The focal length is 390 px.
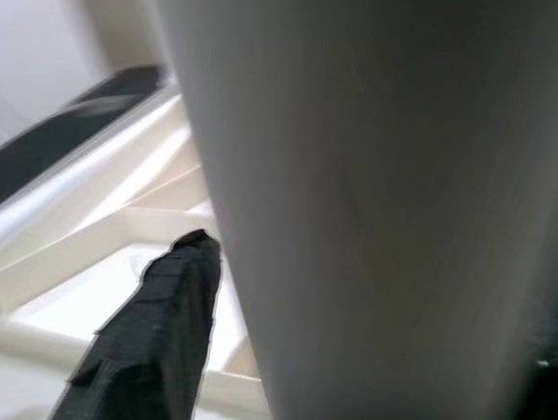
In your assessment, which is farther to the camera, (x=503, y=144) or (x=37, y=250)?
(x=37, y=250)

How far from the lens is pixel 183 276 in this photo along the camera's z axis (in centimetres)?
7.7

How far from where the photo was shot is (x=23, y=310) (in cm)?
27.7

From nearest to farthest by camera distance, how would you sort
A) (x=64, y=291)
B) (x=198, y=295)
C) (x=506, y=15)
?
(x=506, y=15) → (x=198, y=295) → (x=64, y=291)

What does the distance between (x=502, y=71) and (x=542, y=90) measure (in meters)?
0.02

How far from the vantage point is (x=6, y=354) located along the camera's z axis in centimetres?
24.8

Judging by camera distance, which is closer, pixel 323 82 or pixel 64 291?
pixel 323 82

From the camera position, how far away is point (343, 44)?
6.0cm

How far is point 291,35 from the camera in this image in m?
0.06

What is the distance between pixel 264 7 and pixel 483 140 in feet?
0.14

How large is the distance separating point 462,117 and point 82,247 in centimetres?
32.8

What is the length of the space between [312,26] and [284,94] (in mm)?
12

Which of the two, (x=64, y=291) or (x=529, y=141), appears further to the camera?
(x=64, y=291)

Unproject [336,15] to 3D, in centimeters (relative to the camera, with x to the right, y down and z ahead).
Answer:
(0.9, -3.1, 6.0)

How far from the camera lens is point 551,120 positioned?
0.266 ft

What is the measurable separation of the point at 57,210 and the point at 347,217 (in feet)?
1.15

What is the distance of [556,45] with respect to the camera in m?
0.06

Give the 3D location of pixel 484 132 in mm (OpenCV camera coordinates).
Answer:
(35, -13, 63)

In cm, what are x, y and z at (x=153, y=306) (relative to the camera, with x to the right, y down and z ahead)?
(-2.2, 1.7, 6.8)

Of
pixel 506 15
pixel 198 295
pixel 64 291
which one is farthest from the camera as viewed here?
pixel 64 291

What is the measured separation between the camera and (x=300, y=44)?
6.3cm

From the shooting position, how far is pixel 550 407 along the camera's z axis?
0.06m

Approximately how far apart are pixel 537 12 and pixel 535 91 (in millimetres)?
15
